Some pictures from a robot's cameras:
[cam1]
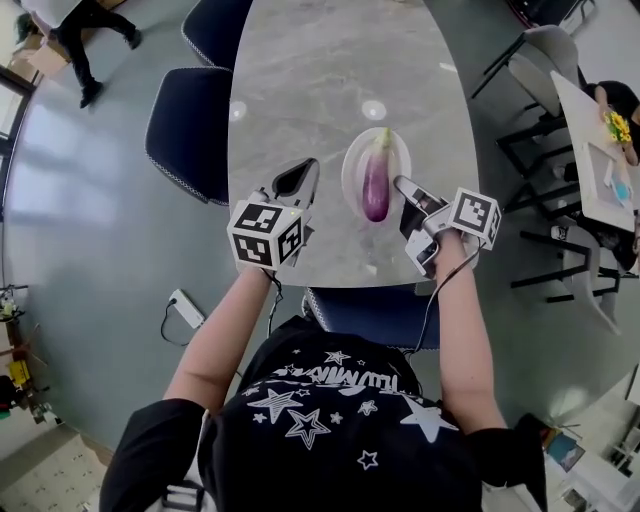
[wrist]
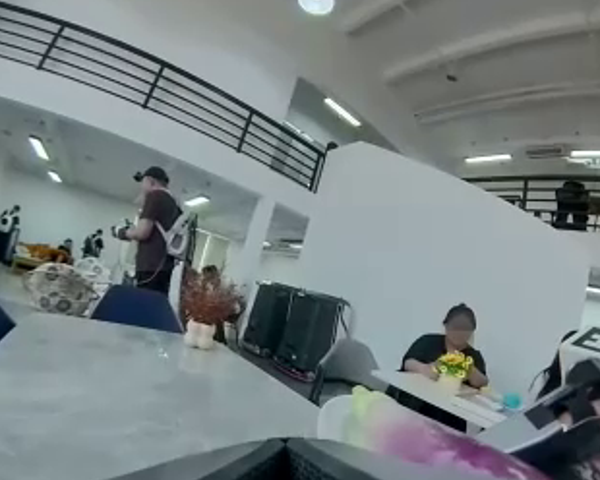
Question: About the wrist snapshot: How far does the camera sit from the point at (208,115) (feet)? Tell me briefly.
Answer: Around 13.9 feet.

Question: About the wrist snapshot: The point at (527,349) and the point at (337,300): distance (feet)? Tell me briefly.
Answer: Looks like 6.6 feet.

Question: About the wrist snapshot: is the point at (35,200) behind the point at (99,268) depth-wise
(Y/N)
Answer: Y.

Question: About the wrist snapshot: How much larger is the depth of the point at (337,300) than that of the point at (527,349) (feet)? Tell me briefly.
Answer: by 4.1 feet

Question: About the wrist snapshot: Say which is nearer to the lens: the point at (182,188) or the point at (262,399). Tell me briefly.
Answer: That's the point at (262,399).

